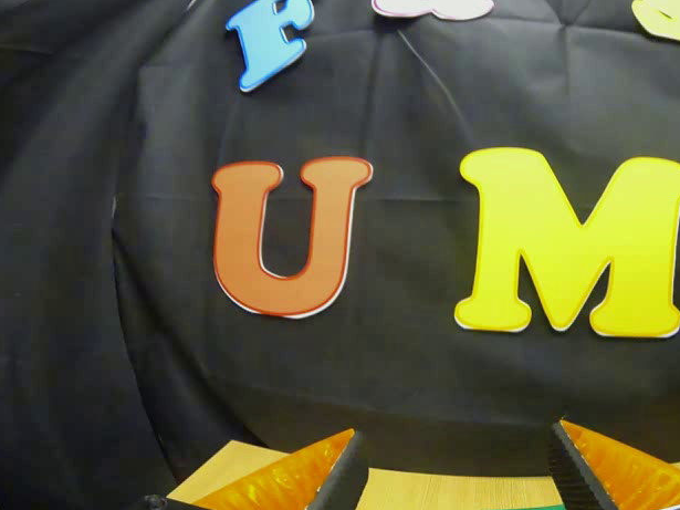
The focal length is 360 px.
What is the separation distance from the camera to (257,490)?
3.69 inches

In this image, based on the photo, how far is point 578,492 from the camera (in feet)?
0.239

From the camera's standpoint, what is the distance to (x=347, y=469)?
11.1 centimetres

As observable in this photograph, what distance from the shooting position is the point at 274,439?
0.559 m

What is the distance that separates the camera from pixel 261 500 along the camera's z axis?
0.288 ft

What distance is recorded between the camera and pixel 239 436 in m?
0.598
